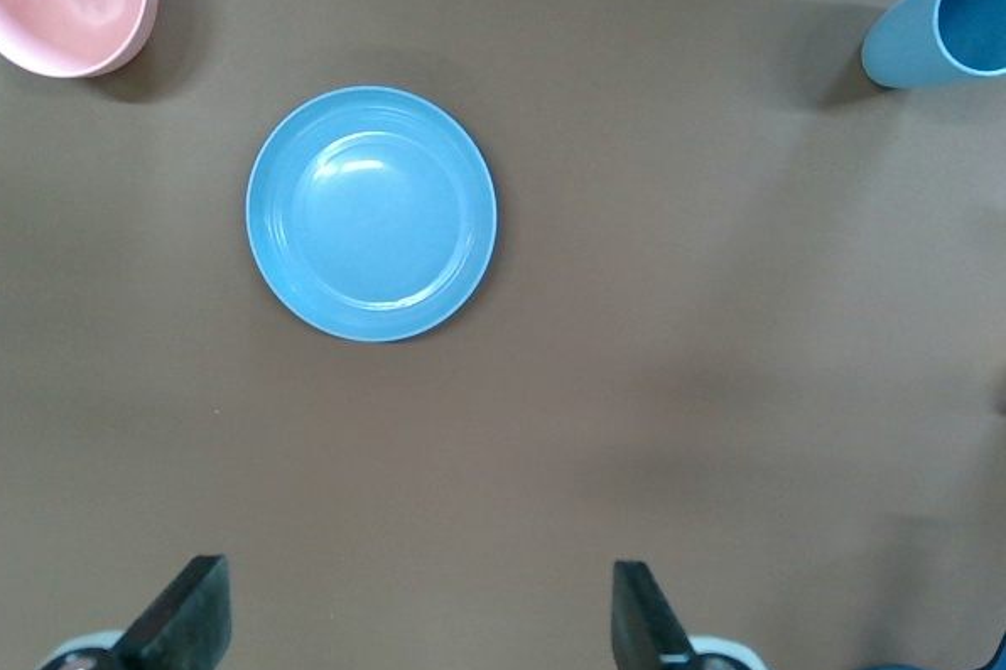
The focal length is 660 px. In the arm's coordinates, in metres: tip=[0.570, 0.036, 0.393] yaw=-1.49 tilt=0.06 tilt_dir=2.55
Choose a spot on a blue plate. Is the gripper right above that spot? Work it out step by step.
Blue plate: at (370, 188)
Spot straight below the gripper: (469, 333)
Gap right in the picture ≈ -0.080 m
Gap up in the picture ≈ 0.121 m
Picture right, in the arm's axes = (cos(yaw), sin(yaw)) = (cos(-1.49), sin(-1.49)) = (0.081, -0.997)
Picture up, in the arm's axes = (-sin(yaw), cos(yaw)) = (0.997, 0.081)
Move = gap right × picture right + gap up × picture up = -0.080 × (0.081, -0.997) + 0.121 × (0.997, 0.081) = (0.114, 0.090) m
Goal = tip + move = (0.570, 0.036) + (0.114, 0.090) = (0.684, 0.126) m
Length of the move = √(0.114² + 0.090²) = 0.145 m
Lined up (within 0.02 m)? 0.145 ≥ 0.02, so no
